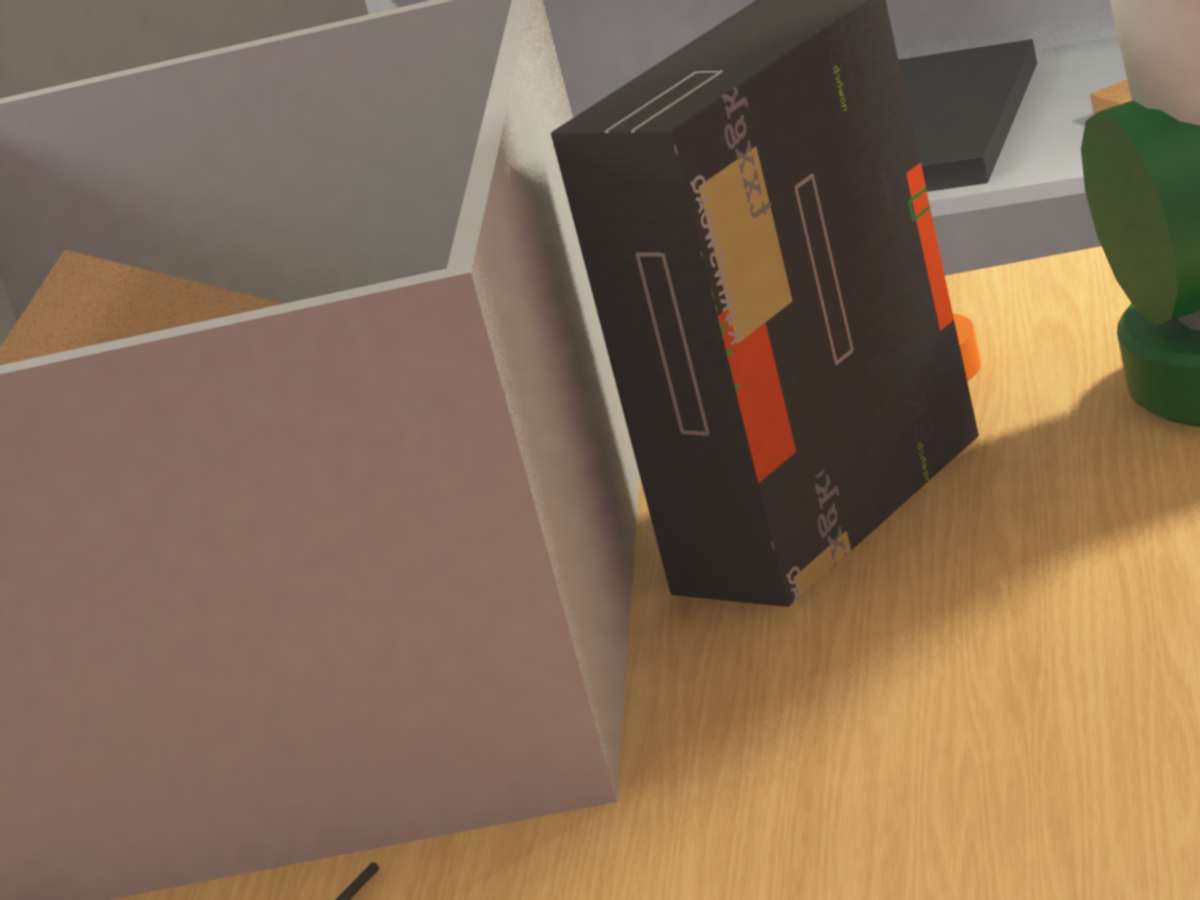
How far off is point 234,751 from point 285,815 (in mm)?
33

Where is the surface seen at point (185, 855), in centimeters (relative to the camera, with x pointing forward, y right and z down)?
(123.7, -16.0, 15.6)

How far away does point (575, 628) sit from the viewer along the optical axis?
1.207 metres

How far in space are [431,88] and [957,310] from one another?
287mm

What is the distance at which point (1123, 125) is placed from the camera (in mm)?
1366

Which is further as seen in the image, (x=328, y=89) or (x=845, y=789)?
(x=328, y=89)

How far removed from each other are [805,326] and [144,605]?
31.1cm

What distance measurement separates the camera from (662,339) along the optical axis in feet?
4.292

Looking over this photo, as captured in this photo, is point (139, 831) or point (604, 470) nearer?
point (139, 831)

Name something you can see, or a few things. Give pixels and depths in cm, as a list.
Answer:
- box [769,293]: 131.2 cm

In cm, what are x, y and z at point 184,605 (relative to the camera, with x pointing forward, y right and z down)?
(119.4, -15.5, 5.8)

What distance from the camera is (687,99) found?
50.68 inches

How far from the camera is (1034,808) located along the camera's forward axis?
1.142 meters

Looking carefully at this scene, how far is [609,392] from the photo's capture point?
1453 mm

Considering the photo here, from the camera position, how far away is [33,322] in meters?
1.364

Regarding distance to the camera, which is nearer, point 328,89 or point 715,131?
point 715,131

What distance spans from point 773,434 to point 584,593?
0.122m

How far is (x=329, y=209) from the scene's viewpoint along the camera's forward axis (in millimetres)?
1543
